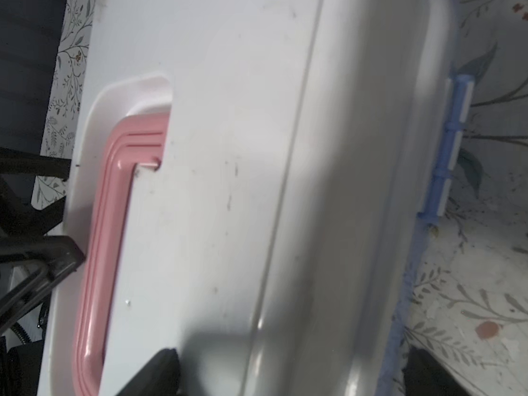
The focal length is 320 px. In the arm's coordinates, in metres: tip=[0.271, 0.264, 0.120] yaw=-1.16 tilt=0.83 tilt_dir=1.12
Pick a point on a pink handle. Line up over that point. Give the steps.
Pink handle: pixel (135, 144)
Where the gripper would land: (290, 367)
Offset right in the picture: about -0.062 m
Offset up in the picture: about 0.070 m
Picture right, in the arm's axes = (cos(yaw), sin(yaw)) = (cos(-1.16), sin(-1.16)) = (0.399, -0.917)
Picture up, in the arm's axes = (-sin(yaw), cos(yaw)) = (0.917, 0.399)
Move = offset right * picture right + offset up * picture up = -0.062 * (0.399, -0.917) + 0.070 * (0.917, 0.399) = (0.039, 0.085) m
Target = tip + move = (0.271, 0.264) + (0.039, 0.085) = (0.310, 0.349) m
Distance to move = sqrt(0.039^2 + 0.085^2) = 0.094 m
Lined up already (within 0.02 m)? 0.094 >= 0.02, so no
